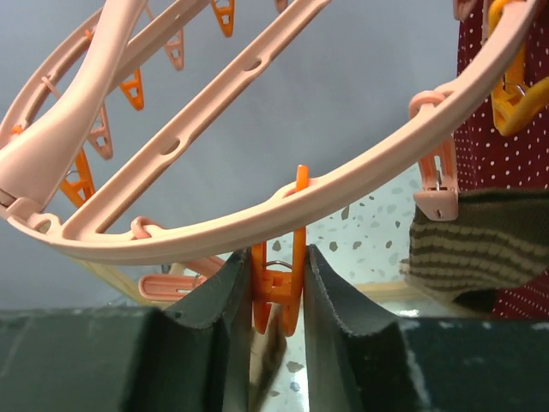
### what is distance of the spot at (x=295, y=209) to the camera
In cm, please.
About 10.1 centimetres.

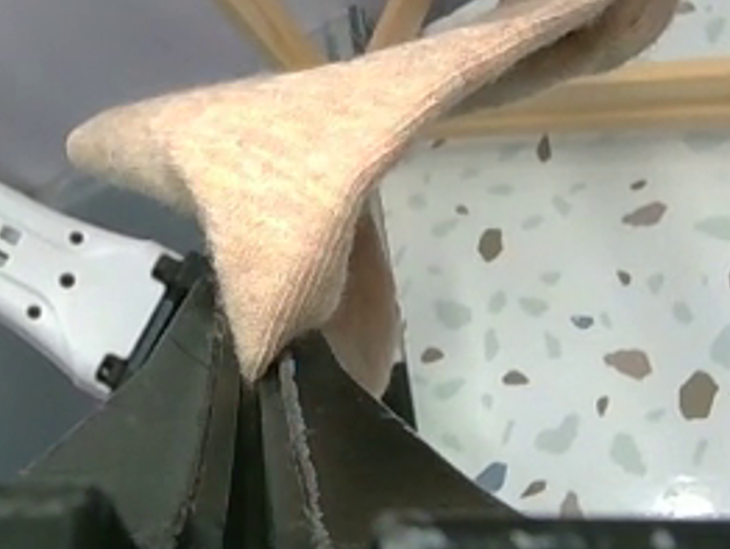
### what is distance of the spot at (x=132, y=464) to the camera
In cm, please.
About 8.4 centimetres.

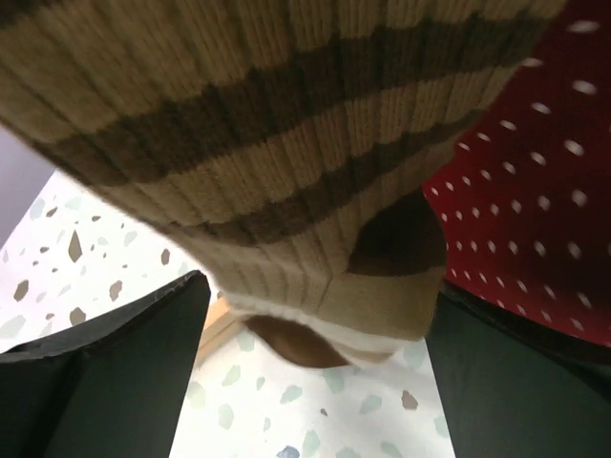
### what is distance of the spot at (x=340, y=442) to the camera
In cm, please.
About 22.3 centimetres.

